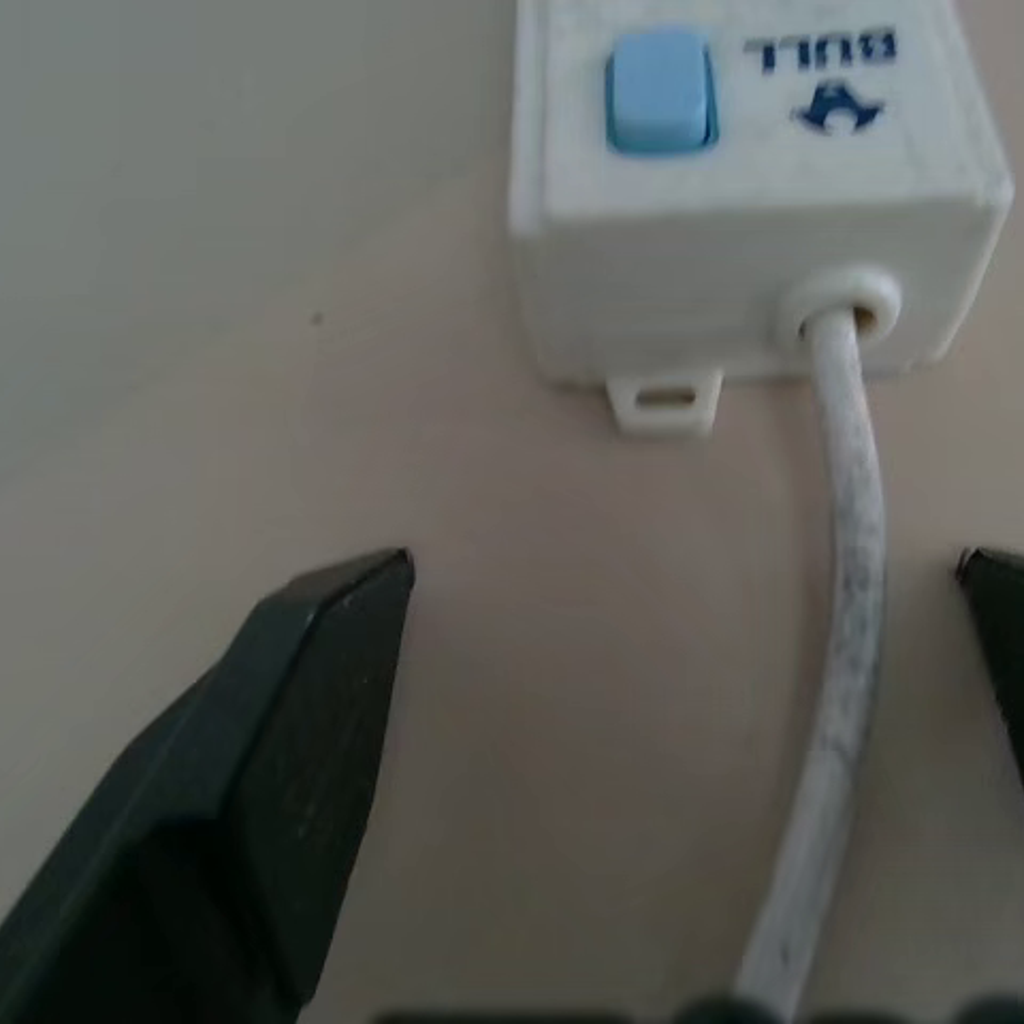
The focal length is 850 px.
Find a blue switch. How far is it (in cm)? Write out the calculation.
Pixel: (660, 86)
Endpoints: (607, 96), (711, 87)
Size in the image = sqrt((711 - 607)**2 + (96 - 87)**2) = 104 px
Actual size ~ 1.2 cm
Depth = focal length * actual size / size in the image = 850 * 1.2 / 104 = 9.8 cm
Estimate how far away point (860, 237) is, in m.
0.094
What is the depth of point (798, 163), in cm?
9.3
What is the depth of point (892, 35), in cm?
10.0
